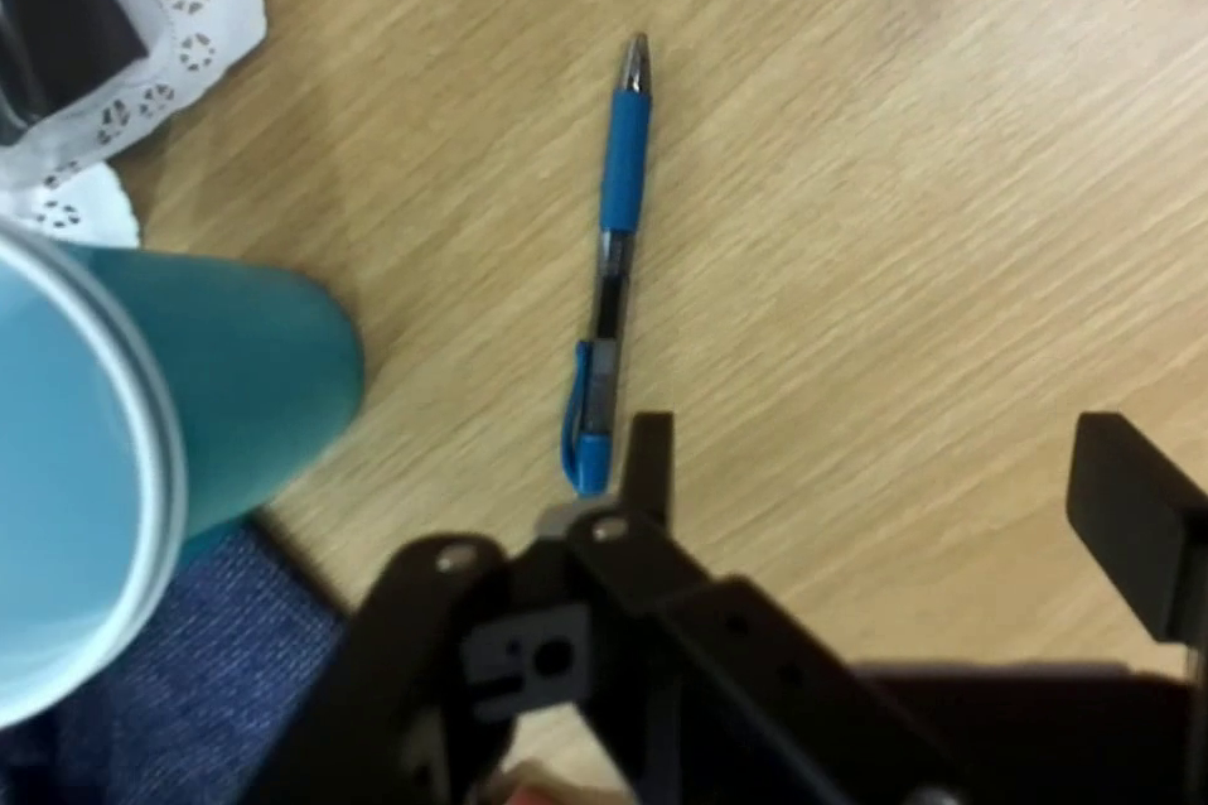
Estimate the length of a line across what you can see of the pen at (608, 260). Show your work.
True span ≈ 13.2 cm
Edges: (581, 495), (634, 36)
Span in pixels = √((634 − 581)² + (495 − 36)²) = 462 px
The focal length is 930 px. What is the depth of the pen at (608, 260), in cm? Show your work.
Distance from the camera = focal length × true span ÷ span in pixels = 930 × 13.2 ÷ 462 = 26.6 cm
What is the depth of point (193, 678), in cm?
29.2
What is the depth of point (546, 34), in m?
0.26
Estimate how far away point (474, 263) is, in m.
0.27
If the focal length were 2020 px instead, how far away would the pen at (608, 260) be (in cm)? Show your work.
Distance from the camera = focal length × true span ÷ span in pixels = 2020 × 13.2 ÷ 462 = 57.7 cm
